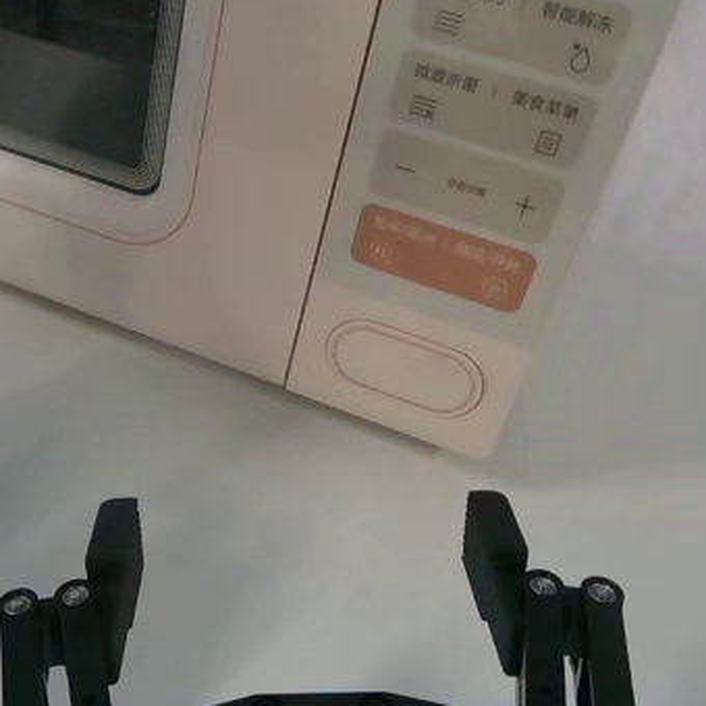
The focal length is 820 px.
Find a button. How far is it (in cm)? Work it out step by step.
Position in the image: (378, 358)
Endpoints: (328, 340), (481, 394)
Apparent size = √((481 - 328)² + (394 - 340)²) = 162 px
Physical size ≈ 5.7 cm
Depth = focal length × physical size / apparent size = 820 × 5.7 / 162 = 28.9 cm
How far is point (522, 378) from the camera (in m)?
0.280
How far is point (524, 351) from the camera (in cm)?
27.6
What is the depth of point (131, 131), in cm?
30.0
